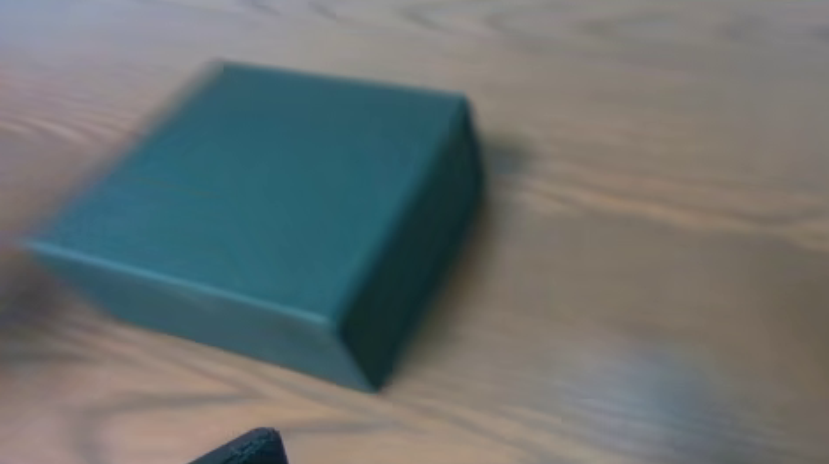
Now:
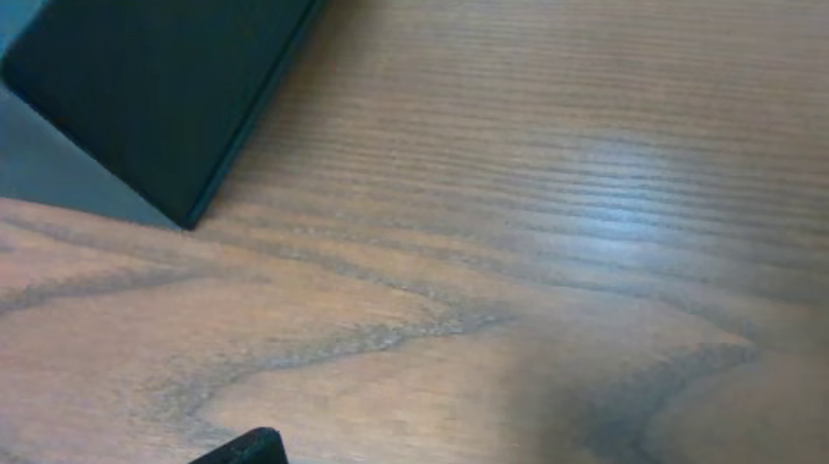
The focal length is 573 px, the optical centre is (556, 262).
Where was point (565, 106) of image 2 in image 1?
[616, 325]
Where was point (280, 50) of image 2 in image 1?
[433, 273]
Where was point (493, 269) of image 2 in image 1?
[568, 436]
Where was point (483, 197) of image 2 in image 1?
[562, 386]
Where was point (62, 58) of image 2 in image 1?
[349, 312]
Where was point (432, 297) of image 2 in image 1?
[529, 453]
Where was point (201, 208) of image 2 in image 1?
[384, 379]
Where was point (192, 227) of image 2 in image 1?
[378, 392]
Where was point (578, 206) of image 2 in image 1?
[623, 396]
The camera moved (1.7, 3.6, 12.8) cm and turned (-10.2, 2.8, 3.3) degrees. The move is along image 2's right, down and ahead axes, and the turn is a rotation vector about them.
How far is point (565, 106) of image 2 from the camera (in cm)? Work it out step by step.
Same point in image 1: (616, 325)
Lens distortion: small
Corrected for the turn = (616, 325) rotated by (10.2, -2.8, -3.3) degrees = (588, 220)
Parallax in y = 220 − 106 = 114 px
Pixels from centre = 220 − 262 = -42 px
Depth = (focal length × move down − pixels from centre × move ahead) ÷ parallax = (573 × 3.6 − (-42) × 12.8) ÷ 114 = (2062.8 − (-537.6)) ÷ 114 = 2600.4 ÷ 114 = 22.8 cm
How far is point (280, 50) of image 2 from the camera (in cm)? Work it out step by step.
Same point in image 1: (433, 273)
Lens distortion: small
Corrected for the turn = (433, 273) rotated by (10.2, -2.8, -3.3) degrees = (400, 178)
Parallax in y = 178 − 50 = 128 px
Pixels from centre = 178 − 262 = -84 px
Depth = (focal length × move down − pixels from centre × move ahead) ÷ parallax = (573 × 3.6 − (-84) × 12.8) ÷ 128 = (2062.8 − (-1075.2)) ÷ 128 = 3138 ÷ 128 = 24.5 cm
